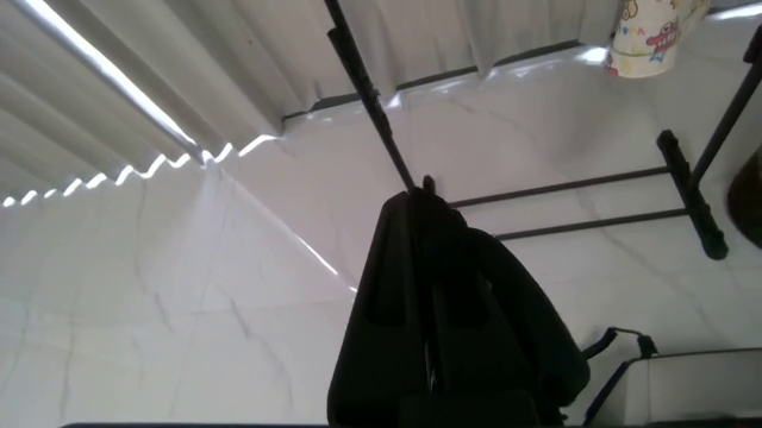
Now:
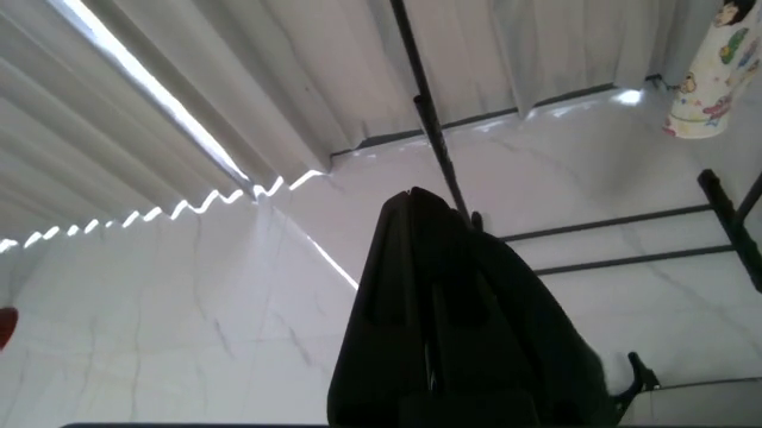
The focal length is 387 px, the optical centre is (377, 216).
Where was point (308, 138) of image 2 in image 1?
[256, 98]
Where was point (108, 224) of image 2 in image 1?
[48, 193]
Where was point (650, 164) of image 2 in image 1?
[611, 125]
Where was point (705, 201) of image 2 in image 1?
[662, 163]
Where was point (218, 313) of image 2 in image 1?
[159, 285]
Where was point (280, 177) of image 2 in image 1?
[228, 143]
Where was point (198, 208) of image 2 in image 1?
[144, 173]
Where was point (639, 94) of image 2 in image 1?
[605, 52]
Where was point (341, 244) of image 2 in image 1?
[294, 212]
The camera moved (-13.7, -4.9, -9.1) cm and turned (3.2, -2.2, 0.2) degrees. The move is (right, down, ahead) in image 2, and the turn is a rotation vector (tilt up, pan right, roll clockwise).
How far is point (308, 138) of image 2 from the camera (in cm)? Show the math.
In image 1: (256, 98)
Lens distortion: small
With the camera's turn undone = (256, 98) rotated by (-3.2, 2.2, -0.2) degrees = (273, 123)
Shift in x = 273 - 308 = -35 px
Pixels from centre = 273 - 377 = -104 px
Depth = (focal length * move right - pixels from centre * move ahead) / shift = (387 * (-13.7) - (-104) * (-9.1)) / (-35) = (-5301.9 - 946.4) / (-35) = -6248.3 / (-35) = 178.5 cm
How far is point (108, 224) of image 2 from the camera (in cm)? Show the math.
In image 1: (48, 193)
Lens distortion: small
With the camera's turn undone = (48, 193) rotated by (-3.2, 2.2, -0.2) degrees = (73, 216)
Shift in x = 73 - 108 = -35 px
Pixels from centre = 73 - 377 = -304 px
Depth = (focal length * move right - pixels from centre * move ahead) / shift = (387 * (-13.7) - (-304) * (-9.1)) / (-35) = (-5301.9 - 2766.4) / (-35) = -8068.3 / (-35) = 230.5 cm
